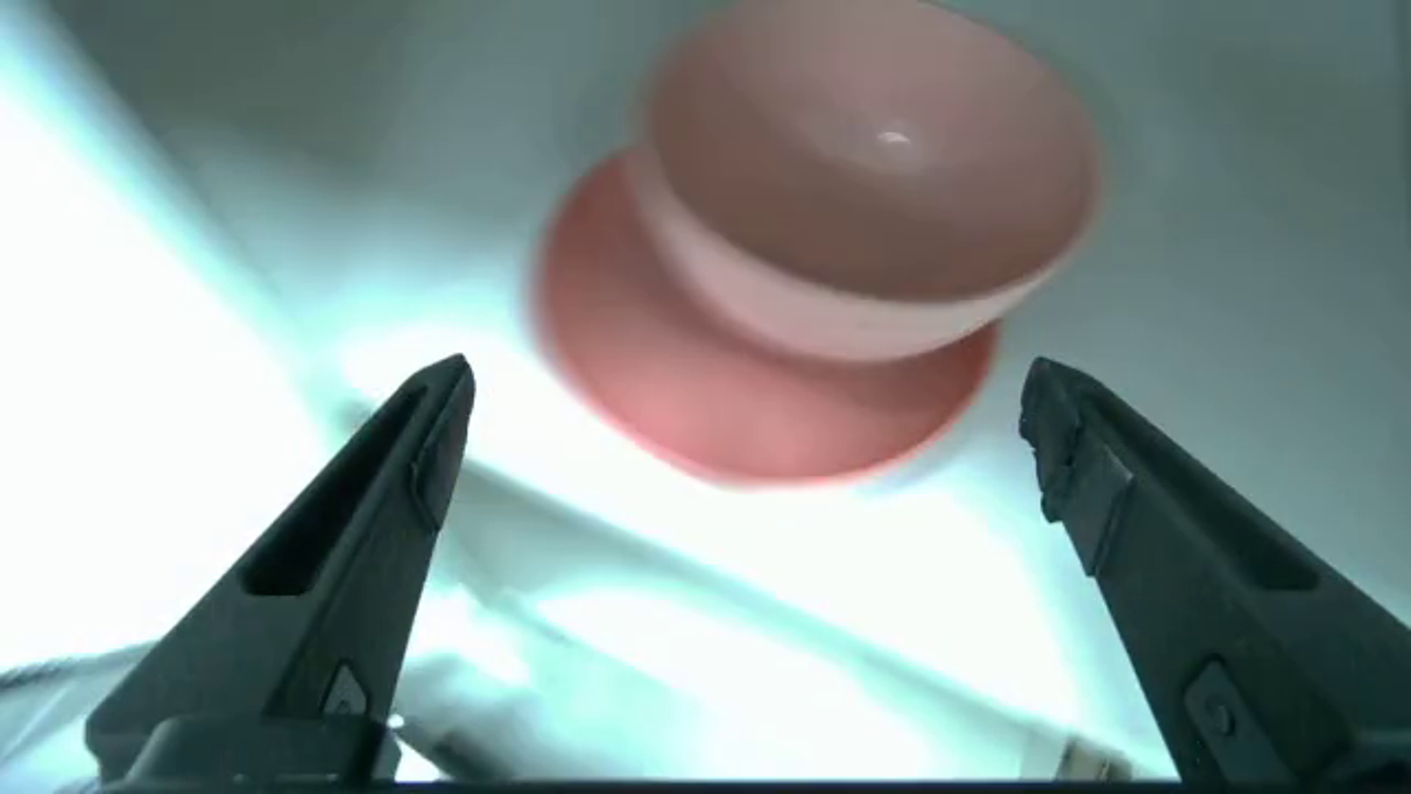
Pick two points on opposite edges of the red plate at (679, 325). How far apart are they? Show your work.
True size ≈ 14.4 cm
Endpoints: (542, 264), (933, 439)
Size in pixels = √((933 - 542)² + (439 - 264)²) = 428 px
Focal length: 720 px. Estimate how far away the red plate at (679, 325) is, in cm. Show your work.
Distance from the camera = focal length × true size / size in pixels = 720 × 14.4 / 428 = 24.2 cm
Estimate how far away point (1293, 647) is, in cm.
6.8
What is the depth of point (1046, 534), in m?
0.223
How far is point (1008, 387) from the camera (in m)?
0.244
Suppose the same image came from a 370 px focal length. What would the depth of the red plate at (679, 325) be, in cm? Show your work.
Distance from the camera = focal length × true size / size in pixels = 370 × 14.4 / 428 = 12.4 cm
